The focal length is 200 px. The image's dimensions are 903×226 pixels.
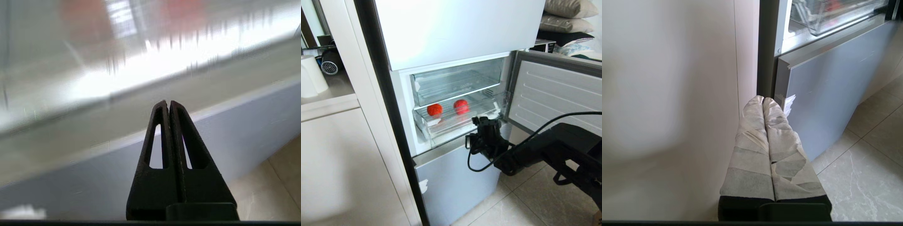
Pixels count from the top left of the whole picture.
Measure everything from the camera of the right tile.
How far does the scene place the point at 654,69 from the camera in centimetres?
37.5

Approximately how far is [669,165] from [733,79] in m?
0.296

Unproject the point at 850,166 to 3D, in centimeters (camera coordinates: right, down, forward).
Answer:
(58.0, 31.7, 123.3)

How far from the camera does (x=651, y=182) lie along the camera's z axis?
553mm

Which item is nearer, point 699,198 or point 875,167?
point 699,198

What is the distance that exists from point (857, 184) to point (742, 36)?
1079mm

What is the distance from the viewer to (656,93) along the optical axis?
0.407m

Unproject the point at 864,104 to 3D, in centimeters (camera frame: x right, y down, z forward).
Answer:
(84.7, -6.4, 158.9)

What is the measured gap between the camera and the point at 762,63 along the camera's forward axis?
0.580 m

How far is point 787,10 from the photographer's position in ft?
1.588

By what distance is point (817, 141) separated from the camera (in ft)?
3.370

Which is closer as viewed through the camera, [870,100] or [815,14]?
[815,14]

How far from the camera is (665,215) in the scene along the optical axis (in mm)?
709

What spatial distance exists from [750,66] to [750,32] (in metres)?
0.093

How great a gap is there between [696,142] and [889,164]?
1.208 metres

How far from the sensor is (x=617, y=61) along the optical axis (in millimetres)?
328

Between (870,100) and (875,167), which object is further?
(870,100)

